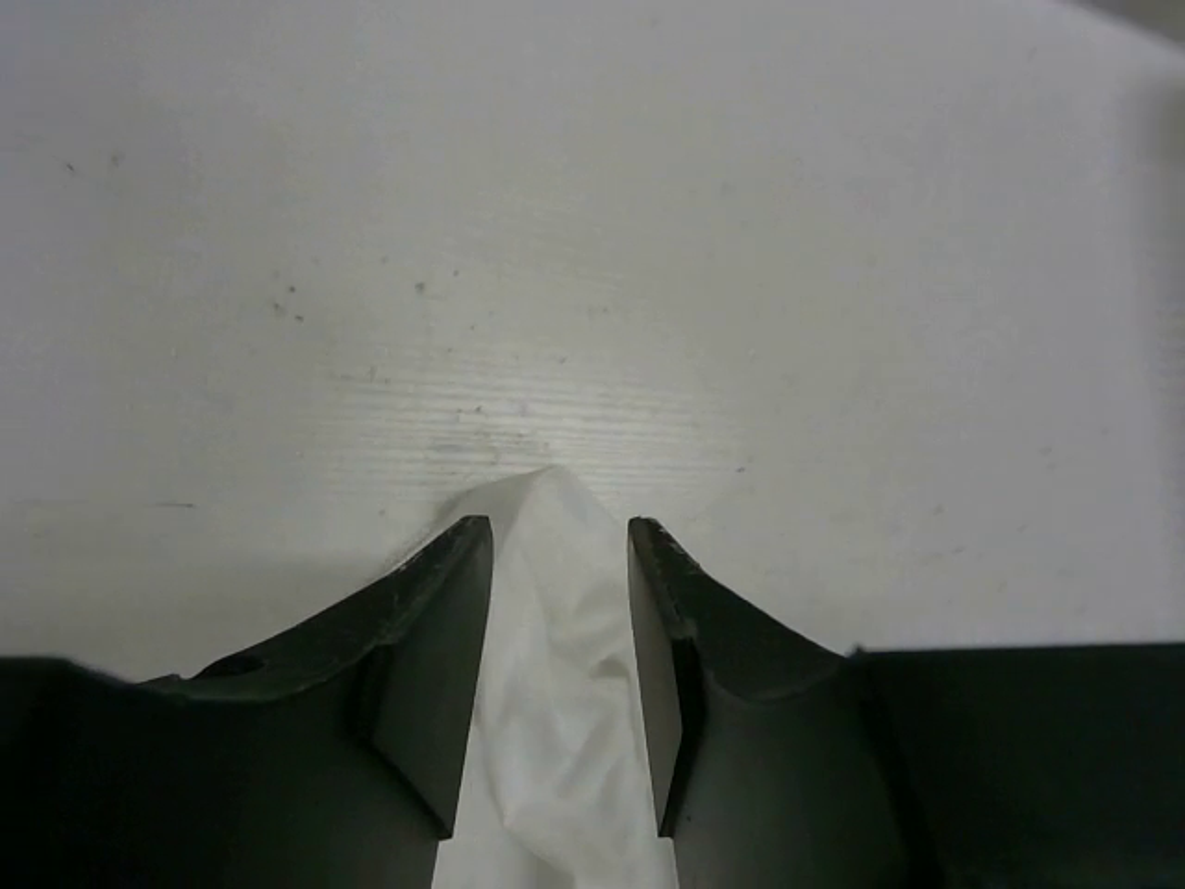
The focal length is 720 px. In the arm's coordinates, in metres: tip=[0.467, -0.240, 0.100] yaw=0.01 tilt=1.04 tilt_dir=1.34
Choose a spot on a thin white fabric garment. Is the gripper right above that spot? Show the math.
Thin white fabric garment: at (558, 806)
Spot straight below the gripper: (458, 535)
Gap right in the image: about 0.035 m
Gap up in the image: about -0.089 m
Image right, in the arm's axes = (cos(yaw), sin(yaw)) = (cos(0.01), sin(0.01)) = (1.000, 0.010)
Image up, in the arm's axes = (-sin(yaw), cos(yaw)) = (-0.010, 1.000)
Move = gap right * image right + gap up * image up = 0.035 * (1.000, 0.010) + (-0.089) * (-0.010, 1.000) = (0.036, -0.089) m
Goal = tip + move = (0.467, -0.240) + (0.036, -0.089) = (0.503, -0.329) m
Length of the move = sqrt(0.036^2 + (-0.089)^2) = 0.096 m
Lined up (within 0.02 m)? 0.096 >= 0.02, so no
